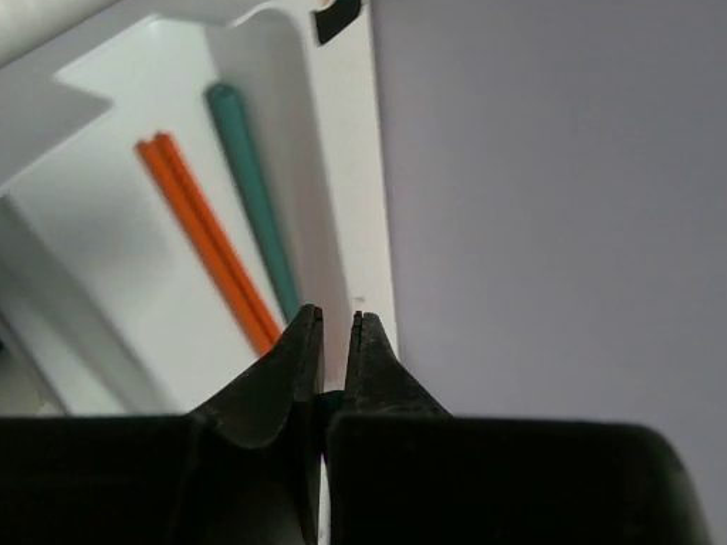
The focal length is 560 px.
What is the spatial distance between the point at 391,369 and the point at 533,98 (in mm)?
175

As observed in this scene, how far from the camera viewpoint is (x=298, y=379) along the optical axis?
0.095 metres

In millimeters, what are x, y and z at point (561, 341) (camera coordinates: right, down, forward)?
(121, 42, 339)

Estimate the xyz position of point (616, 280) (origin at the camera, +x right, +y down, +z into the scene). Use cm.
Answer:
(12.9, 0.4, 28.2)

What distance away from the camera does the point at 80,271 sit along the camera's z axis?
5.62 inches

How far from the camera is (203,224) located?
7.14 inches

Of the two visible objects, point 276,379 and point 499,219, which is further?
point 499,219

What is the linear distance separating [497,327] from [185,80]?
0.263 meters

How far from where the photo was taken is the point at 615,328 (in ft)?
1.011

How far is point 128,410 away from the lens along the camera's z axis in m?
0.179

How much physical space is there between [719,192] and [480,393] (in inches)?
9.89

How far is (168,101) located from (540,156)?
168mm

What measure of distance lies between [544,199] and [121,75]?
199 mm

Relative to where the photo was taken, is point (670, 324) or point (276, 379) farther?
point (670, 324)

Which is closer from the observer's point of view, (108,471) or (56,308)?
(108,471)

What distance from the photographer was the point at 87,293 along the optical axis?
14.3cm

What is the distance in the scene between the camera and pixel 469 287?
34.5 centimetres

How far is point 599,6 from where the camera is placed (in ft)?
0.640

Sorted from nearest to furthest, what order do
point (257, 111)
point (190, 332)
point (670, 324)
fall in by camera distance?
1. point (257, 111)
2. point (190, 332)
3. point (670, 324)

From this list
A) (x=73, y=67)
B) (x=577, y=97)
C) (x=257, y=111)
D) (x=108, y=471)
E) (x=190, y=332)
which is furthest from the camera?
(x=577, y=97)

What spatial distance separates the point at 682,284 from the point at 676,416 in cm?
11.3

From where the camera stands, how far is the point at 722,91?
7.68 inches

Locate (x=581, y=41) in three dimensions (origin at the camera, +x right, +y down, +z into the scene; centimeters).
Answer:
(8.2, -8.7, 20.7)
